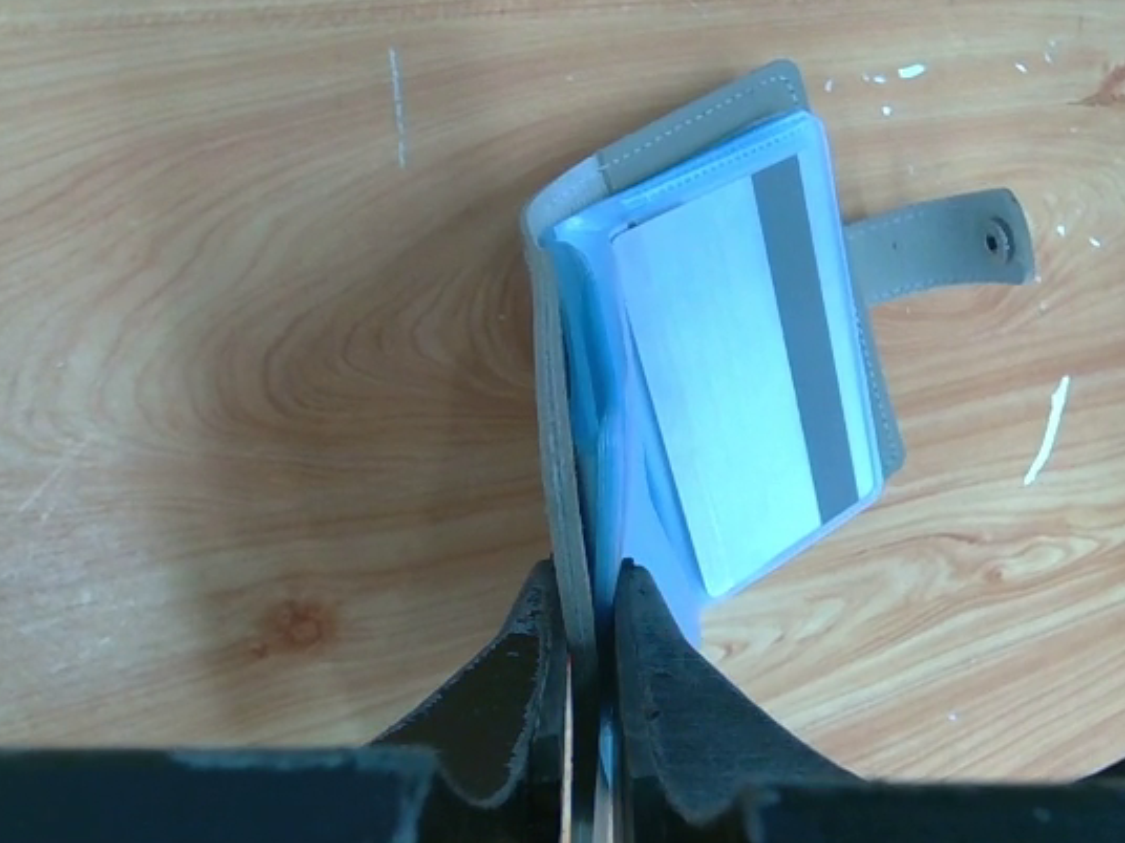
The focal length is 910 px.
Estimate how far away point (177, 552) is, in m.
0.169
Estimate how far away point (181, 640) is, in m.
0.171
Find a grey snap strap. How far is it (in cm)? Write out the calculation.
Location: (956, 240)
Edges: (932, 203), (944, 286)
Span in pixels = sqrt((944 - 932)**2 + (286 - 203)**2) = 84 px
Real span ~ 2.1 cm
Depth = focal length * real span / span in pixels = 910 * 2.1 / 84 = 22.8 cm
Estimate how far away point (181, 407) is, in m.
0.168
